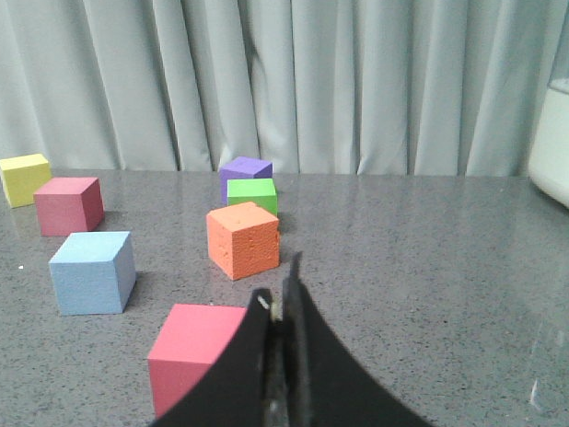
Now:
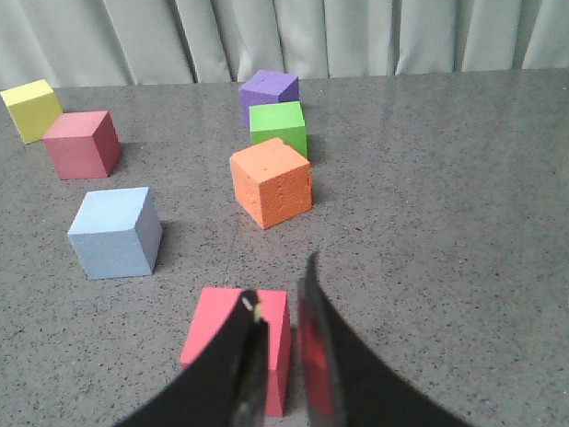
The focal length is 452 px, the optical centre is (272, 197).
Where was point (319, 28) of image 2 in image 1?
[292, 129]
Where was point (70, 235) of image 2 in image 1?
[51, 264]
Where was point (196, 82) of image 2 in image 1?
[180, 170]
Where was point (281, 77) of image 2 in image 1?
[257, 163]
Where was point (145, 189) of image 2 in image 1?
[127, 232]
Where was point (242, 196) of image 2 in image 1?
[215, 250]
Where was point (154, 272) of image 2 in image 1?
[124, 311]
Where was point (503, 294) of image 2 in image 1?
[450, 336]
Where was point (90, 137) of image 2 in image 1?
[79, 195]
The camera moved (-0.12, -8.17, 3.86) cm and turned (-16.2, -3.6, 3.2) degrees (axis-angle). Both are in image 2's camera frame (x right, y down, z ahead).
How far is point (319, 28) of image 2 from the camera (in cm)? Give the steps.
Match in image 1: (292, 129)
Lens distortion: small
Corrected for the turn = (292, 129) rotated by (16.2, 3.6, -3.2) degrees = (316, -14)
Disparity in y = -14 - 28 = -42 px
Pixels from centre = -14 - 197 = -211 px
Depth = (focal length * move down - pixels from centre * move ahead) / disparity = (452 * (-8.17) - (-211) * 3.86) / (-42) = (-3692.84 - (-814.46)) / (-42) = -2878.38 / (-42) = 68.5 cm
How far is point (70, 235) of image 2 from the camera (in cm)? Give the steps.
Match in image 1: (51, 264)
Lens distortion: small
Corrected for the turn = (51, 264) rotated by (16.2, 3.6, -3.2) degrees = (87, 146)
Disparity in y = 146 - 235 = -89 px
Pixels from centre = 146 - 197 = -51 px
Depth = (focal length * move down - pixels from centre * move ahead) / disparity = (452 * (-8.17) - (-51) * 3.86) / (-89) = (-3692.84 - (-196.86)) / (-89) = -3495.98 / (-89) = 39.3 cm
